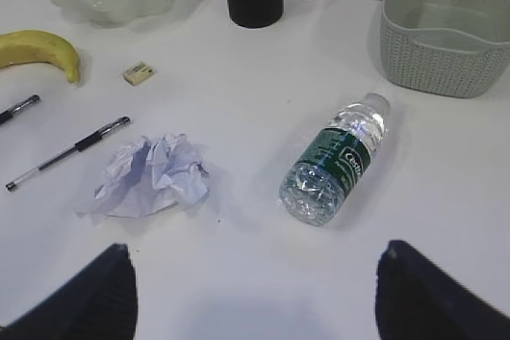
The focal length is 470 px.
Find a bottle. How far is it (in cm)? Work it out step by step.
Position in the image: (335, 160)
Edges: (313, 139), (363, 173)
Size in the image = √((363 - 313)² + (173 - 139)²) = 60 px
Real size ≈ 5.9 cm
Depth = focal length × real size / size in the image = 470 × 5.9 / 60 = 46.2 cm
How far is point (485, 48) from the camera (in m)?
0.479
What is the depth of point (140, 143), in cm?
48.4
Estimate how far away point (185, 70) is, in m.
0.623
